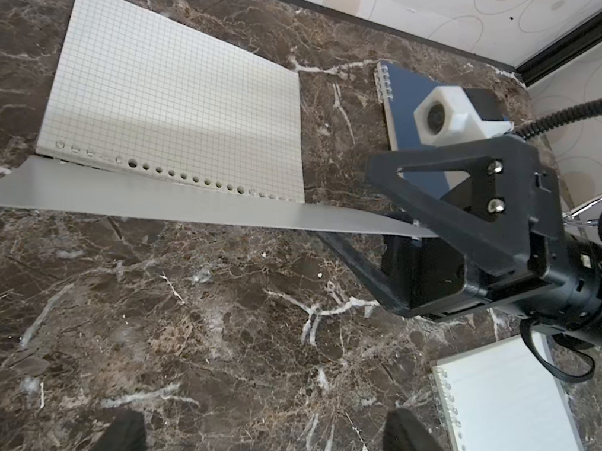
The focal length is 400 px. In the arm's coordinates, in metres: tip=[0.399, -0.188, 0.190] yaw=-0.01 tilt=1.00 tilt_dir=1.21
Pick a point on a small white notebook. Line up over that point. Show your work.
Small white notebook: pixel (169, 105)
Where the gripper would land: (121, 419)
Offset right in the picture ≈ 0.006 m
Offset up in the picture ≈ 0.215 m
Picture right, in the arm's axes = (cos(yaw), sin(yaw)) = (cos(-0.01), sin(-0.01)) = (1.000, -0.010)
Picture up, in the arm's axes = (-sin(yaw), cos(yaw)) = (0.010, 1.000)
Move = offset right · picture right + offset up · picture up = 0.006 · (1.000, -0.010) + 0.215 · (0.010, 1.000) = (0.008, 0.215) m
New position = tip + move = (0.399, -0.188) + (0.008, 0.215) = (0.407, 0.027) m
Distance to move = √(0.008² + 0.215²) = 0.215 m
Lined up to begin with (within 0.02 m)? 0.215 ≥ 0.02, so no
